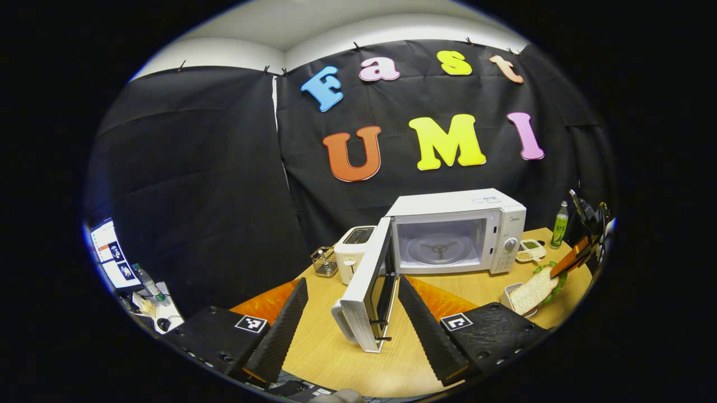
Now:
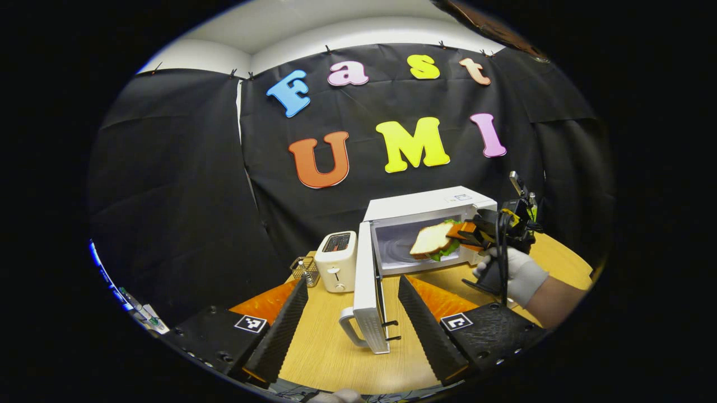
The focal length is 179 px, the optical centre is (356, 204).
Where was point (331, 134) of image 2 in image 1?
[363, 128]
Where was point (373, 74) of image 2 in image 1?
[405, 69]
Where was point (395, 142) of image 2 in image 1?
[428, 139]
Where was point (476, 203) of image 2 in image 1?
[504, 207]
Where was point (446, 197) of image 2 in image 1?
[475, 199]
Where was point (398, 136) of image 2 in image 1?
[432, 133]
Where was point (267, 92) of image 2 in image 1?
[301, 87]
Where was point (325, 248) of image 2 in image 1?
[346, 240]
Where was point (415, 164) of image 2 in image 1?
[449, 163]
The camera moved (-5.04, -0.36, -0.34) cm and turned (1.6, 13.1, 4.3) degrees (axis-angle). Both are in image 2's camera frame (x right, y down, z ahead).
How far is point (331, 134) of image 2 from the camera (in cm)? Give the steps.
In image 1: (363, 128)
Lens distortion: too large to triangulate
Estimated depth ≈ 81.0 cm
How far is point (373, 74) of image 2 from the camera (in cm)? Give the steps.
In image 1: (405, 69)
Lens distortion: too large to triangulate
Estimated depth ≈ 73.3 cm
